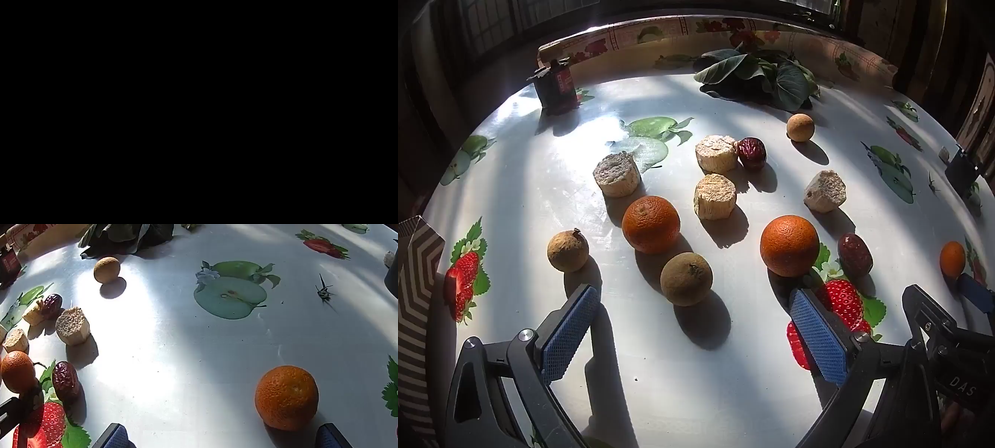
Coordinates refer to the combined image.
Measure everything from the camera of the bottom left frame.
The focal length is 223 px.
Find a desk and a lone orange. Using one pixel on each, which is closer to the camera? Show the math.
Desk: pixel (217, 342), depth ~ 15.0 cm
Lone orange: pixel (287, 397), depth ~ 9.8 cm
Compare the depths: 9.8 < 15.0
Closer to the camera: lone orange
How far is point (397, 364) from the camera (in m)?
0.137
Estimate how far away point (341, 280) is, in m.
0.201
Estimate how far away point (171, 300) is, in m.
0.176
